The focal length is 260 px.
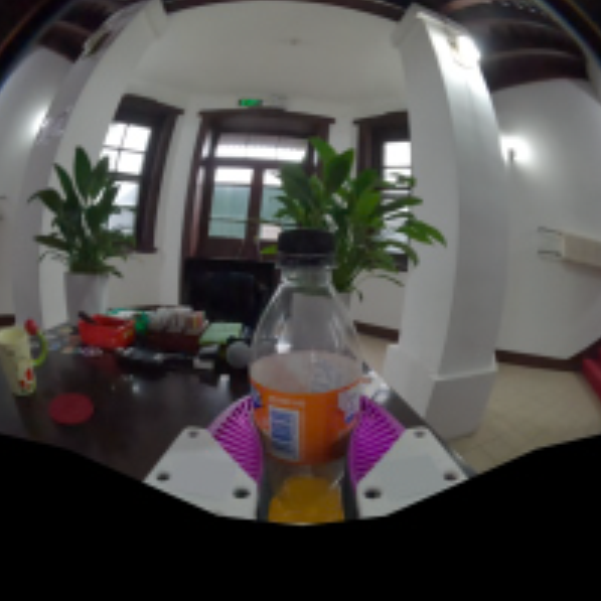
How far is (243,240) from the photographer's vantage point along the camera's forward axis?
11.677 ft

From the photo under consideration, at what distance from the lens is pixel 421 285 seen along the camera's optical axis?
1.258m

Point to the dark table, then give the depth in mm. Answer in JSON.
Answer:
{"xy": [101, 427], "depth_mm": 240}

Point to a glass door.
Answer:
(252, 191)

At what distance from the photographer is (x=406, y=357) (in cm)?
136.6

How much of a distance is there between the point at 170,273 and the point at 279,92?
9.451ft

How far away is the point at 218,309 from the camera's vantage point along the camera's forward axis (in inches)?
42.35

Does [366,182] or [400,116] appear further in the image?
[400,116]

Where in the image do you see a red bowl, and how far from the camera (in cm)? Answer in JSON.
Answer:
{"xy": [104, 333], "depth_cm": 47.1}

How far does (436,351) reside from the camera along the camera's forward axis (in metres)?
1.122

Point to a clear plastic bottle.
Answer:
(306, 372)

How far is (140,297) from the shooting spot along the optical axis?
118.77 inches

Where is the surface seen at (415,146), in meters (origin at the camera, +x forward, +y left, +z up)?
(1.213, -0.658, 0.871)

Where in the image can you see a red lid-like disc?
[70,412]

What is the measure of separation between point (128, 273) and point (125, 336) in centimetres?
292.8

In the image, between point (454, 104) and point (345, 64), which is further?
point (345, 64)

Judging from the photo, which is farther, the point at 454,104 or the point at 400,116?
the point at 400,116

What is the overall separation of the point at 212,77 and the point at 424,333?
11.759 ft

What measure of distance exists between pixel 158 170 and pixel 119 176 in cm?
57.7

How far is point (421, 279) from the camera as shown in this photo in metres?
1.259

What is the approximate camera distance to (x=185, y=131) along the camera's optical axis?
2812mm

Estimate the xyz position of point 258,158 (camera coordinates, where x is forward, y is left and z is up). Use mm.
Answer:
(3371, 617, 2029)
